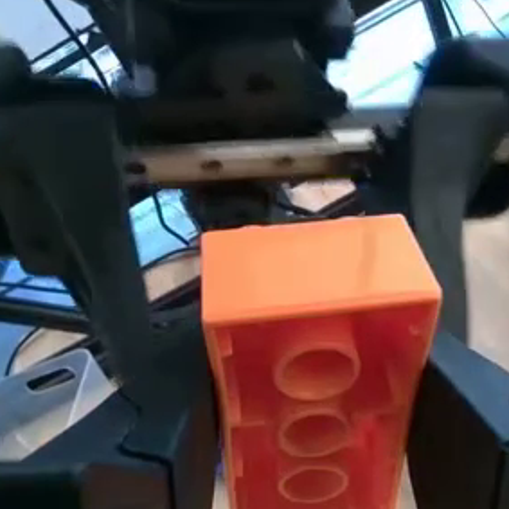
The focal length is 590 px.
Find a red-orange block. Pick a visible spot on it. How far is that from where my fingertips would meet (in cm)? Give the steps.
Where the fingertips would meet: pixel (302, 340), depth ≈ 10.9 cm
Red-orange block: pixel (321, 286), depth ≈ 8.1 cm
Forward = object depth - fingertip depth = 8.1 - 10.9 = -2.8 cm
Right of the fingertips ≈ 0.0 cm
Down from the fingertips ≈ -1.2 cm
Total distance = √(forward² + right² + down²) = √((-2.8)² + 0.0² + (-1.2)²) = 3.0 cm
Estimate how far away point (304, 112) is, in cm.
15.6
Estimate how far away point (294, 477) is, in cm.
10.1
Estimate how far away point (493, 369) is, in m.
0.080
